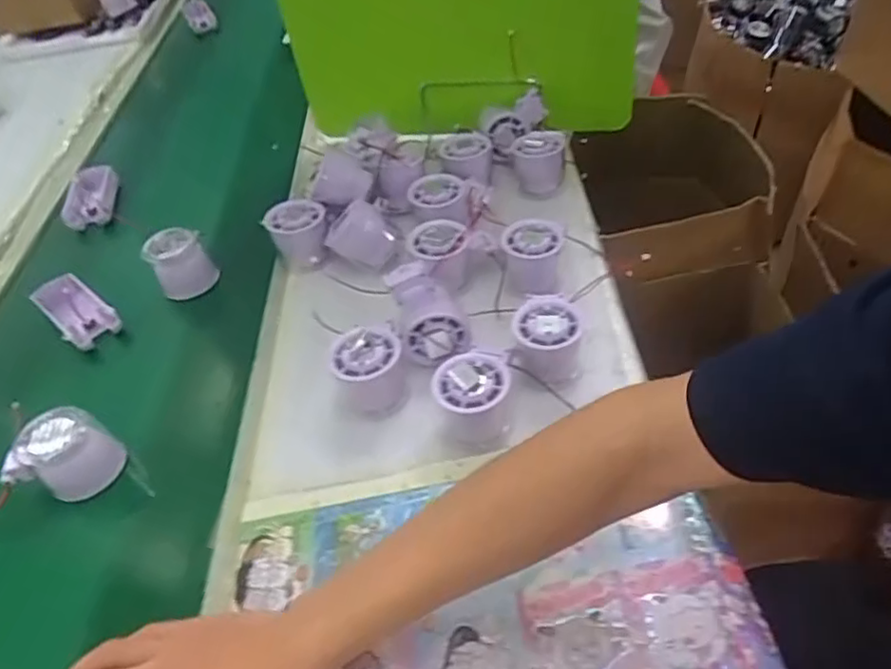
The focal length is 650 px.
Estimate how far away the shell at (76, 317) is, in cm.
65.5
